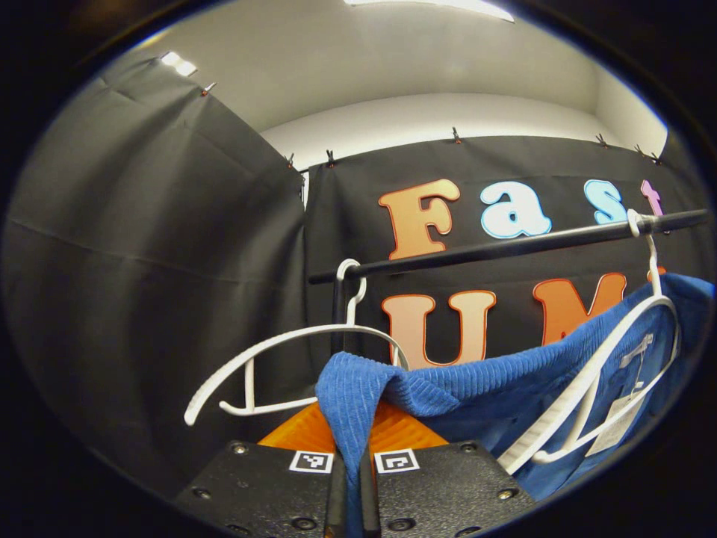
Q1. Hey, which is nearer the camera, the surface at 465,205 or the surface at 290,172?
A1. the surface at 465,205

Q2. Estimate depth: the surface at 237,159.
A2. ~0.605 m

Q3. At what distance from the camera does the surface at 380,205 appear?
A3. ~0.814 m

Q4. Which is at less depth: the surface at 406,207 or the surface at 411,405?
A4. the surface at 411,405

